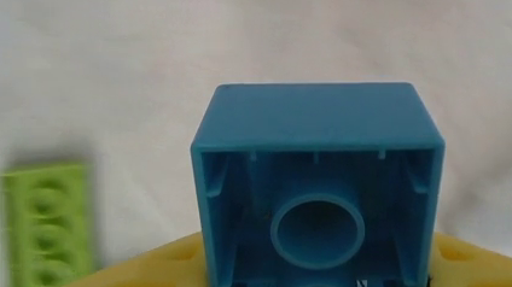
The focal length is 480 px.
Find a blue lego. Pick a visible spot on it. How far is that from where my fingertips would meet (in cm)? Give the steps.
Where the fingertips would meet: pixel (318, 257), depth ≈ 9.3 cm
Blue lego: pixel (316, 176), depth ≈ 7.1 cm
Ahead = object depth − fingertip depth = 7.1 − 9.3 = -2.2 cm
Right of the fingertips ≈ 0.0 cm
Down from the fingertips ≈ -2.1 cm
Distance = √(ahead² + right² + down²) = √((-2.2)² + 0.0² + (-2.1)²) = 3.0 cm
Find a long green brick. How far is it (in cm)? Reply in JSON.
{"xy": [46, 198], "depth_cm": 19.8}
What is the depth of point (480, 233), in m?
0.287
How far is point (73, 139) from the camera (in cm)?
21.1
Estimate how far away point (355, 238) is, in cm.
7.1
